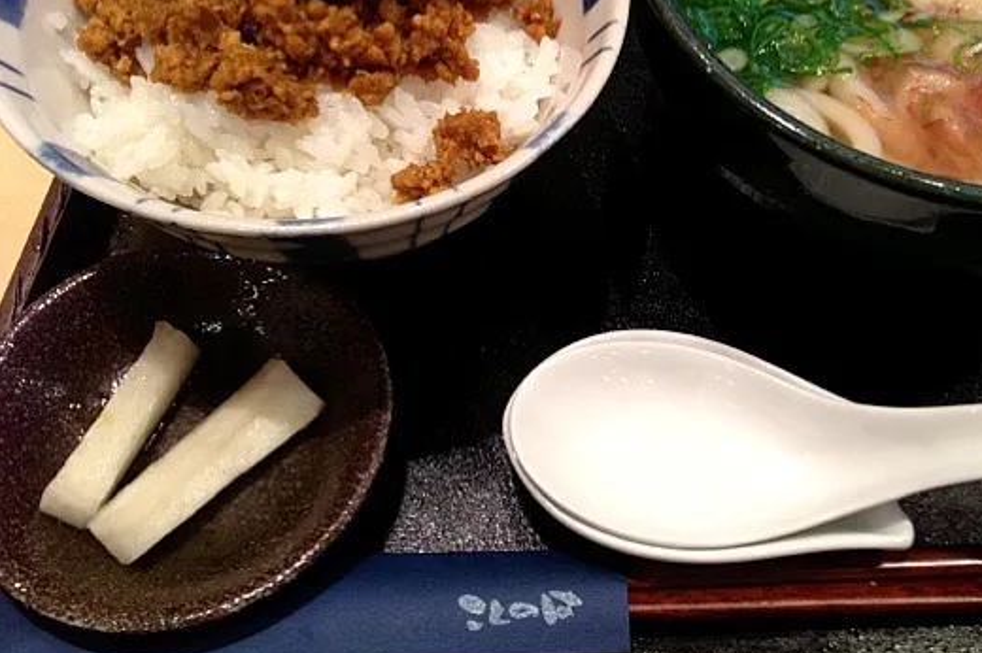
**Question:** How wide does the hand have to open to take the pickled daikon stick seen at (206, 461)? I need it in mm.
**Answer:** roughly 14 millimetres

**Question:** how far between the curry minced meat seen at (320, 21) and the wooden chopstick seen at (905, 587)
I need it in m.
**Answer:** roughly 0.184 metres

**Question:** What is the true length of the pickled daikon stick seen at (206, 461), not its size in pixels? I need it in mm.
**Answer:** roughly 58 millimetres

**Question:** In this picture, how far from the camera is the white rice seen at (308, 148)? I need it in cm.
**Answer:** roughly 35.1 centimetres

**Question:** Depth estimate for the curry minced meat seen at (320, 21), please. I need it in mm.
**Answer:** roughly 346 millimetres

